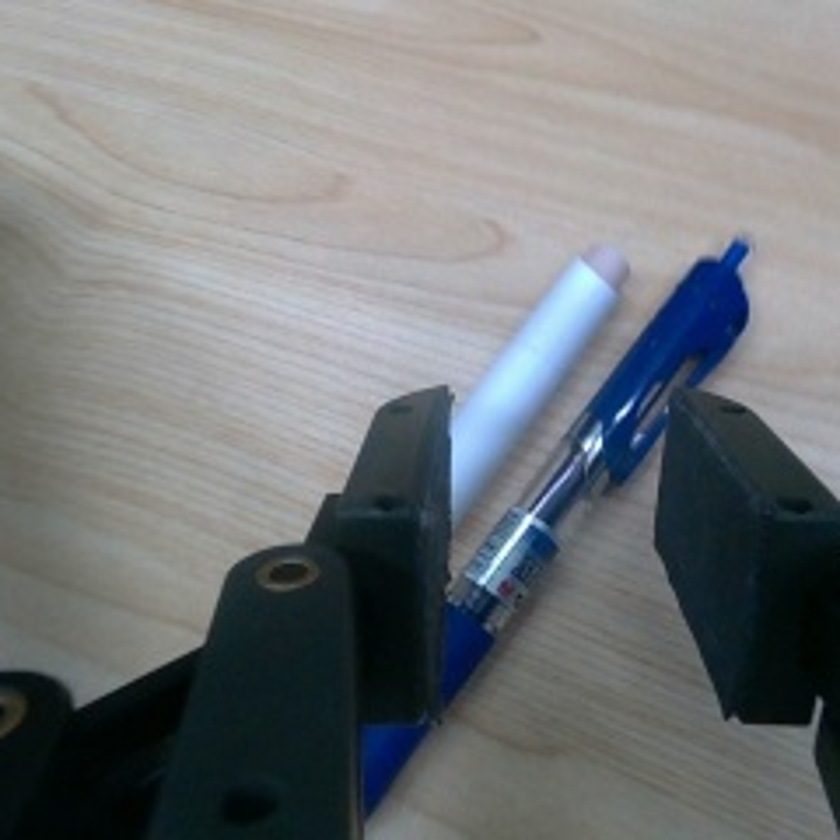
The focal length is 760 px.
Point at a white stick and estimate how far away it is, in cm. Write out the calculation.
Position in the image: (533, 358)
Endpoints: (497, 358), (548, 396)
Apparent size = sqrt((548 - 497)**2 + (396 - 358)**2) = 64 px
Real size ~ 1.2 cm
Depth = focal length * real size / apparent size = 760 * 1.2 / 64 = 14.2 cm
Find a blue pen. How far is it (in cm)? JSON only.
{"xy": [617, 460], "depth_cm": 14.0}
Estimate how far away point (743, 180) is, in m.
0.173
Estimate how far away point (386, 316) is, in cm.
16.5
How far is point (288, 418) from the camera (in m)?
0.157
